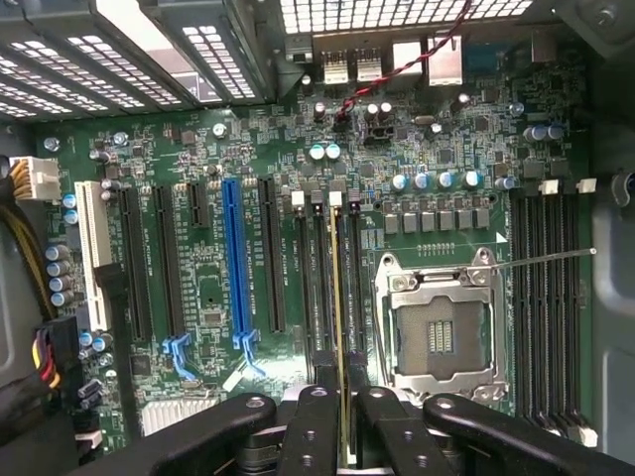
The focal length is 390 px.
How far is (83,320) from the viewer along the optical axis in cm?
23.0

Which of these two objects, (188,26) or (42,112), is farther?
(42,112)

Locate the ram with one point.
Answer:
(336, 288)

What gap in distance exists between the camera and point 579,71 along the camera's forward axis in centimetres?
21.8

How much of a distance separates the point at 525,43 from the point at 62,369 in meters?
0.30

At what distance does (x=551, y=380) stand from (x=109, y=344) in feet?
0.86

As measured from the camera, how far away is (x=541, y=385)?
22.9 centimetres

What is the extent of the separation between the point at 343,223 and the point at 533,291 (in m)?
0.12

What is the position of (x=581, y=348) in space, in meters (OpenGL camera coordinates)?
(0.157, -0.062, -0.228)

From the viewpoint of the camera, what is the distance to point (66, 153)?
0.23m

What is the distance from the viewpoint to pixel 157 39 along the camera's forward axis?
13.8cm

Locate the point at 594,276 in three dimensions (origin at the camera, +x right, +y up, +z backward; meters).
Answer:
(0.163, -0.020, -0.226)

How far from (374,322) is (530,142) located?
137 mm

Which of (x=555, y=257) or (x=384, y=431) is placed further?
(x=555, y=257)

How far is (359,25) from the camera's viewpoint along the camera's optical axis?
18.0 centimetres

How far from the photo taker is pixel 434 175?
0.22 m

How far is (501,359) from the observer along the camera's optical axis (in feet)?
0.75

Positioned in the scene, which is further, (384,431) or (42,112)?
(42,112)
